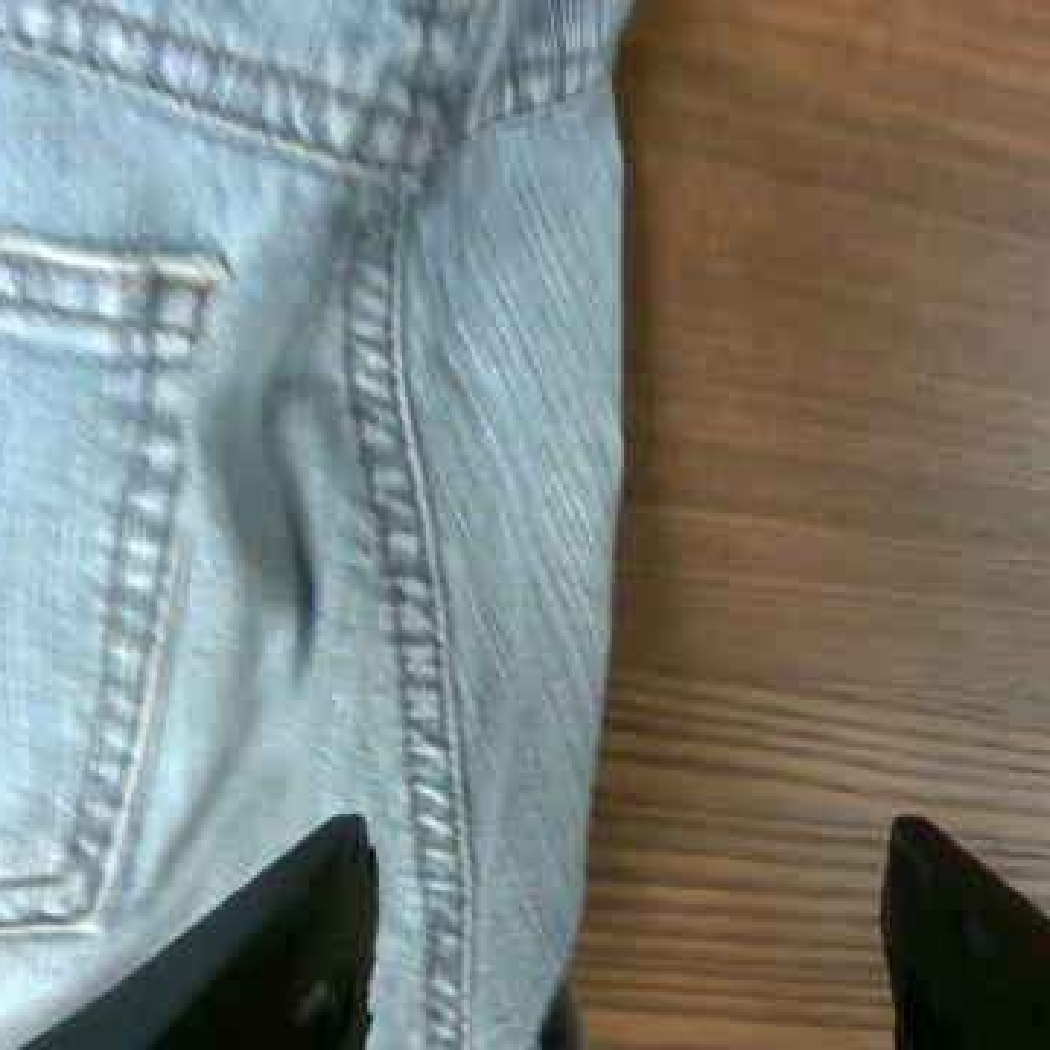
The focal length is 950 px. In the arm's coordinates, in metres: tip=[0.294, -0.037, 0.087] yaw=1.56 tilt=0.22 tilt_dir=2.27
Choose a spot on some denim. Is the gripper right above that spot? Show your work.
Denim: at (164, 261)
Going straight down, the gripper lands at: (552, 543)
Offset right in the picture ≈ -0.066 m
Offset up in the picture ≈ 0.054 m
Picture right, in the arm's axes = (cos(yaw), sin(yaw)) = (cos(1.56), sin(1.56)) = (0.011, 1.000)
Picture up, in the arm's axes = (-sin(yaw), cos(yaw)) = (-1.000, 0.011)
Move = offset right · picture right + offset up · picture up = -0.066 · (0.011, 1.000) + 0.054 · (-1.000, 0.011) = (-0.055, -0.065) m
Goal = tip + move = (0.294, -0.037) + (-0.055, -0.065) = (0.239, -0.102) m
Distance to move = √((-0.055)² + (-0.065)²) = 0.085 m
Lined up (within 0.02 m)? 0.085 ≥ 0.02, so no
